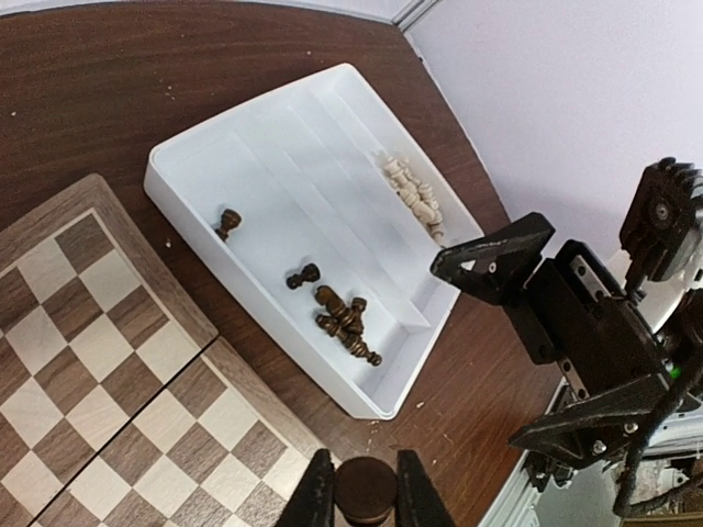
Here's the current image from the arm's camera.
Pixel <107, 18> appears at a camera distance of 248 mm.
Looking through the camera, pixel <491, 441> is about 404 mm away.
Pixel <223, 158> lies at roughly 291 mm from the camera.
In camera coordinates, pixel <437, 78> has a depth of 644 mm.
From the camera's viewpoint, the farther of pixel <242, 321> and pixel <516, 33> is pixel <516, 33>.
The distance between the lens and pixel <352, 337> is 305 mm.
